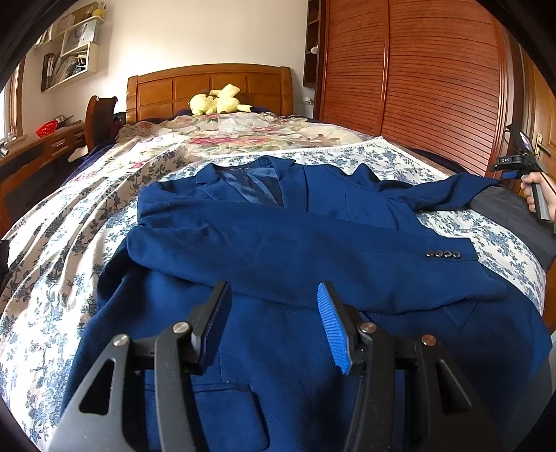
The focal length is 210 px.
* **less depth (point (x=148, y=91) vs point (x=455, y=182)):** point (x=455, y=182)
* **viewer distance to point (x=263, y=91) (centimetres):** 158.2
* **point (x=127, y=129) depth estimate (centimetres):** 106.8
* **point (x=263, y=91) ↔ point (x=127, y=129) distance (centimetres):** 117.2
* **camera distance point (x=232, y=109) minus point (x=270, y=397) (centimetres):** 129.5
